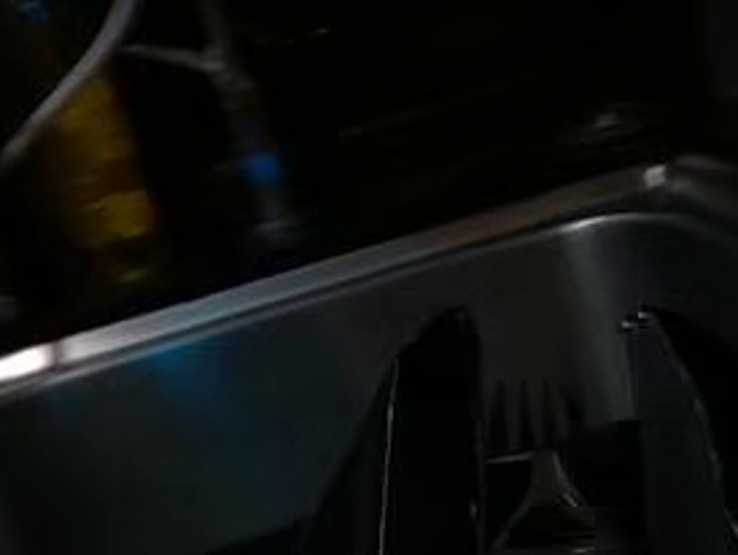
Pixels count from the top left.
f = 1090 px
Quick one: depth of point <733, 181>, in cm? approx. 60.6 cm
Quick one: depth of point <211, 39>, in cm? approx. 73.7 cm
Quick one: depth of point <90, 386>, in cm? approx. 70.8 cm
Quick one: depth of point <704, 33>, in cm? approx. 75.5 cm
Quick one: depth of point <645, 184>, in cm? approx. 70.6 cm
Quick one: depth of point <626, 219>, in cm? approx. 67.1 cm
